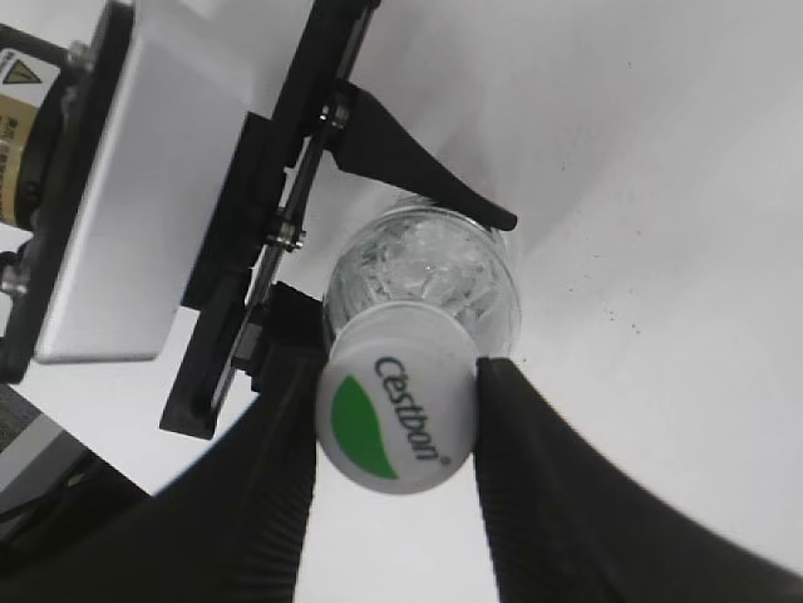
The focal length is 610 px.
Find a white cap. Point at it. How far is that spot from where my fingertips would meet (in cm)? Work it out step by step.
Where the fingertips would meet: at (398, 407), depth ≈ 12.1 cm
White cap: at (397, 388), depth ≈ 11.3 cm
Forward = object depth - fingertip depth = 11.3 - 12.1 = -0.8 cm
Right of the fingertips ≈ 0.0 cm
Down from the fingertips ≈ -0.5 cm
Straight-line distance = √(forward² + right² + down²) = √((-0.8)² + 0.0² + (-0.5)²) = 0.9 cm
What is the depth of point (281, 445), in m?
0.091
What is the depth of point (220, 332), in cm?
17.6
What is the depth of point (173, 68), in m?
0.089
